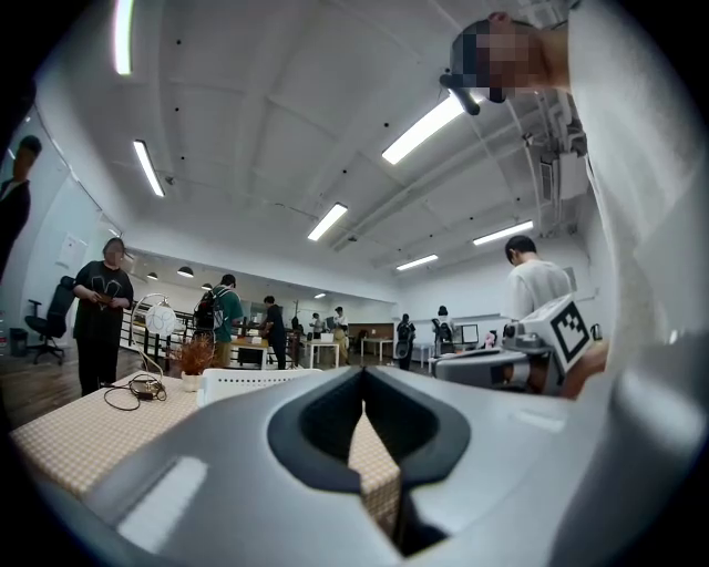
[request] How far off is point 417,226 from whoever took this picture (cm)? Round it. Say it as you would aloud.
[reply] three hundred fifty-one centimetres
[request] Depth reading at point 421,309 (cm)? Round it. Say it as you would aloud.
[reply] five hundred six centimetres
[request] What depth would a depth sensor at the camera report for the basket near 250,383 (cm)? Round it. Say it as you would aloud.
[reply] thirty-nine centimetres
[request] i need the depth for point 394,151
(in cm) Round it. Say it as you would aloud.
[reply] one hundred thirty-nine centimetres
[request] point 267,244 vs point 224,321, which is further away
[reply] point 267,244
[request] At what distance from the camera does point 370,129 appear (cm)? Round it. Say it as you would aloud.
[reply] one hundred seventy-seven centimetres
